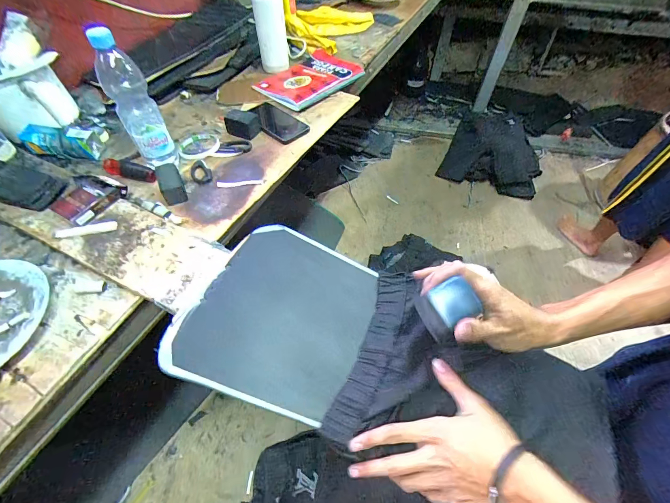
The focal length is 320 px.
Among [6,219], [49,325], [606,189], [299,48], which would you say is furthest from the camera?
[606,189]

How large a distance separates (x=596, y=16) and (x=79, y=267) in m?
2.757

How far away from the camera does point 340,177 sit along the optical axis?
170.9cm

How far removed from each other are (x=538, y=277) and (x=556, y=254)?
145 millimetres

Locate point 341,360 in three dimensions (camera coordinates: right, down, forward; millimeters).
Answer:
(9, 143, 419)

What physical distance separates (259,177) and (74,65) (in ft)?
1.900

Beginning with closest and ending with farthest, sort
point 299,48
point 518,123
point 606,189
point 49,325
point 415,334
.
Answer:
point 415,334 → point 49,325 → point 299,48 → point 606,189 → point 518,123

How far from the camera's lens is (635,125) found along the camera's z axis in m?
1.856

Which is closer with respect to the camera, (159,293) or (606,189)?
(159,293)

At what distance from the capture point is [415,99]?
203.4 cm

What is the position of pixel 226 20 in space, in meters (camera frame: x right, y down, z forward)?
(-0.289, -0.618, 0.857)

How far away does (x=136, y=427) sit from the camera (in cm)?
104.7

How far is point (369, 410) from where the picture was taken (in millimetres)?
368

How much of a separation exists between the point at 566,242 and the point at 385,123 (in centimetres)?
117.1

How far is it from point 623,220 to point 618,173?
0.471m

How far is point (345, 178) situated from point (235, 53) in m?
0.929

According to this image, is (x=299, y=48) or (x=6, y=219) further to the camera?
(x=299, y=48)

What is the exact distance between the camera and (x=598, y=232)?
1.483 m

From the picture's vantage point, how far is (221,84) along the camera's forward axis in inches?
32.64

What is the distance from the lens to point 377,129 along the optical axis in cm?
189.6

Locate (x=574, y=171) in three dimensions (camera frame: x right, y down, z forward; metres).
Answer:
(1.339, -0.448, 1.755)

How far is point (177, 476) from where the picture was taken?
3.307ft

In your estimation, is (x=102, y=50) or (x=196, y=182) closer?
(x=102, y=50)
